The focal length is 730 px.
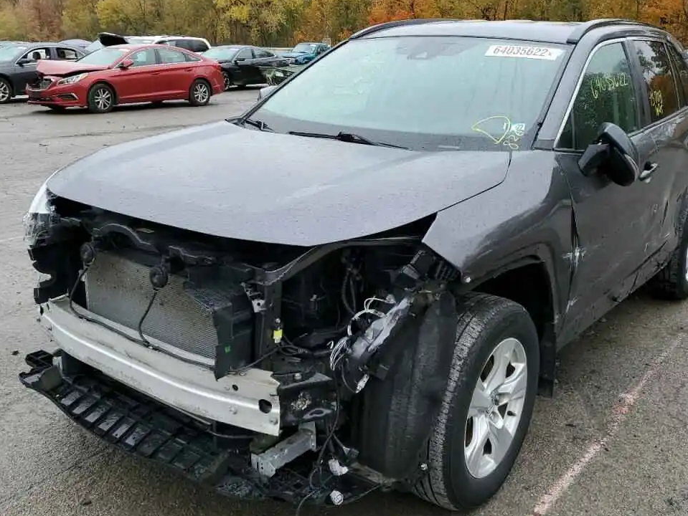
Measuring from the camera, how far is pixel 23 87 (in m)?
20.3

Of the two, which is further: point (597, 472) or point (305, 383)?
point (597, 472)

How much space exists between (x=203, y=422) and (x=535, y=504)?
142cm

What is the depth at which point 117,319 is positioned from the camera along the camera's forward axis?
2.98 m

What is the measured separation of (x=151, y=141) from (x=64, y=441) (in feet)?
4.93

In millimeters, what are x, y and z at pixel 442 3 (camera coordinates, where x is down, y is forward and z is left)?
(-15298, 43668, -5906)

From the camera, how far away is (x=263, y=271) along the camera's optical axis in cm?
239

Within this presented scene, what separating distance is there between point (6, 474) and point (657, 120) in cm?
394

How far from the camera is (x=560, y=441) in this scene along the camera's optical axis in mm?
3520

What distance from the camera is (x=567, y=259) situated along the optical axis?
322 cm

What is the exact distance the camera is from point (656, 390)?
4.05m

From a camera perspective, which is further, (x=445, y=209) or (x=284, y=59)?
(x=284, y=59)

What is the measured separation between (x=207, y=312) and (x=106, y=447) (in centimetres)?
129

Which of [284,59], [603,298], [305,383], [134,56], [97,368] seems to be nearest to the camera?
[305,383]

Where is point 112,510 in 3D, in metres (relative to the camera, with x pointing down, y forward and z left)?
(1.02, 2.98, 0.93)

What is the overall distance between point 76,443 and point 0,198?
5860 millimetres

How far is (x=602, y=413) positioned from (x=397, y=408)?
5.89ft

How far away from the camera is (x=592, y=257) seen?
348cm

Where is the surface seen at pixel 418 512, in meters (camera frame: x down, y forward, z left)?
(1.04, 2.97, -0.30)

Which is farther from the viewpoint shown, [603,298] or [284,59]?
[284,59]

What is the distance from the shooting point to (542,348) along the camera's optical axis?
327cm

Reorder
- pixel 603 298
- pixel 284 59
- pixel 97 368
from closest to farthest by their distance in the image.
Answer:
pixel 97 368
pixel 603 298
pixel 284 59

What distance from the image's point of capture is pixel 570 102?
3410 millimetres
